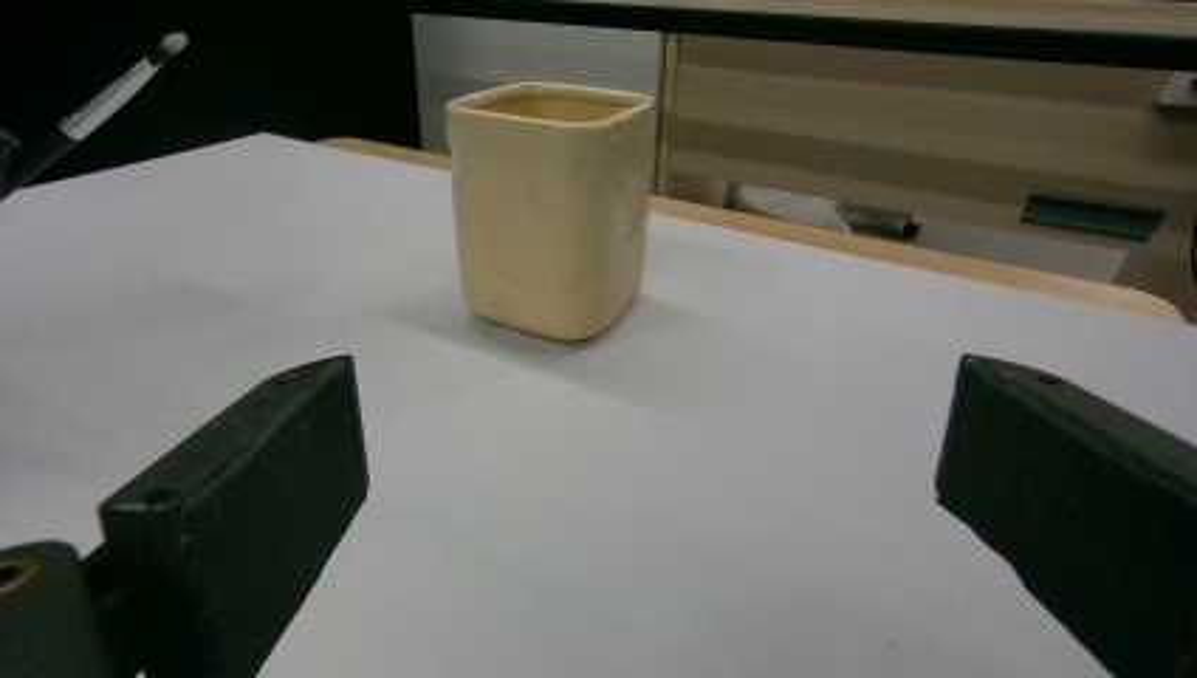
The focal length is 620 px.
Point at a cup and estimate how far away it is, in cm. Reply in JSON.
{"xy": [551, 139], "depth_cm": 25.1}
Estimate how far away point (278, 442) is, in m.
0.070
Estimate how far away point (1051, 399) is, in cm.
7.6
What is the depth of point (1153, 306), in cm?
40.7
